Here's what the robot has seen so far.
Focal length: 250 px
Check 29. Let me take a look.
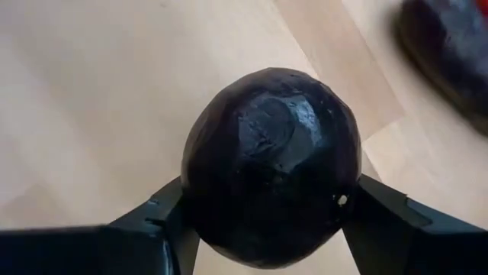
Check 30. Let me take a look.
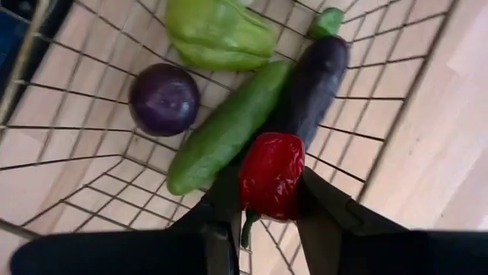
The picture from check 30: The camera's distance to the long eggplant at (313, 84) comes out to 20 centimeters.
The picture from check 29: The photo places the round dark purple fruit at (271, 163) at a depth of 7 centimeters.
